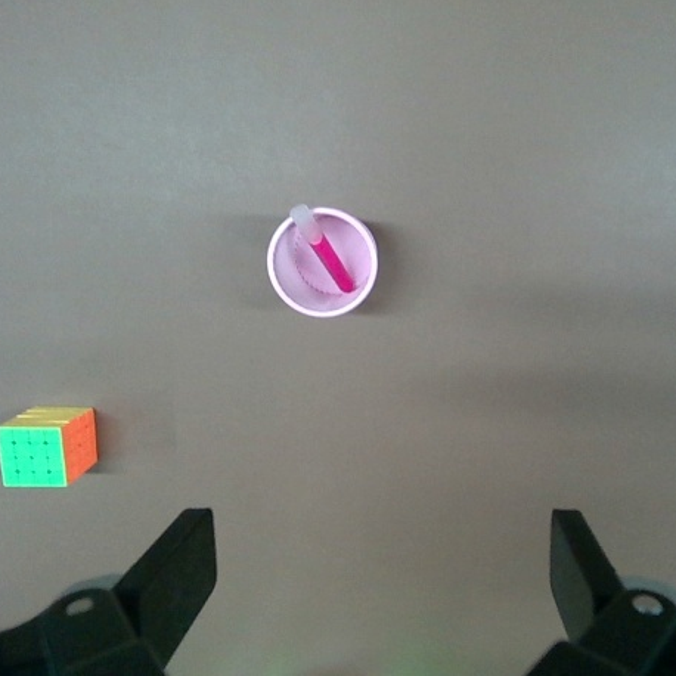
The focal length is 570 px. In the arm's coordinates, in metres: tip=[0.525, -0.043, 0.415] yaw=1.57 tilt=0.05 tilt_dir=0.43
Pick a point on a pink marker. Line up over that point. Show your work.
Pink marker: pixel (331, 261)
Where the gripper would land: (401, 335)
Gap right in the picture: about -0.056 m
Gap up in the picture: about 0.077 m
Picture right, in the arm's axes = (cos(yaw), sin(yaw)) = (cos(1.57), sin(1.57)) = (0.001, 1.000)
Picture up, in the arm's axes = (-sin(yaw), cos(yaw)) = (-1.000, 0.001)
Move = gap right * picture right + gap up * picture up = -0.056 * (0.001, 1.000) + 0.077 * (-1.000, 0.001) = (-0.077, -0.056) m
Goal = tip + move = (0.525, -0.043) + (-0.077, -0.056) = (0.448, -0.099) m
Length of the move = sqrt((-0.077)^2 + (-0.056)^2) = 0.095 m
Already lined up (within 0.02 m)? 0.095 >= 0.02, so no
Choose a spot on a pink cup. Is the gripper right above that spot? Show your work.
Pink cup: pixel (291, 281)
Where the gripper would land: (401, 335)
Gap right in the picture: about -0.097 m
Gap up in the picture: about 0.060 m
Picture right, in the arm's axes = (cos(yaw), sin(yaw)) = (cos(1.57), sin(1.57)) = (0.001, 1.000)
Picture up, in the arm's axes = (-sin(yaw), cos(yaw)) = (-1.000, 0.001)
Move = gap right * picture right + gap up * picture up = -0.097 * (0.001, 1.000) + 0.060 * (-1.000, 0.001) = (-0.060, -0.097) m
Goal = tip + move = (0.525, -0.043) + (-0.060, -0.097) = (0.465, -0.140) m
Length of the move = sqrt((-0.060)^2 + (-0.097)^2) = 0.114 m
Lined up (within 0.02 m)? 0.114 >= 0.02, so no
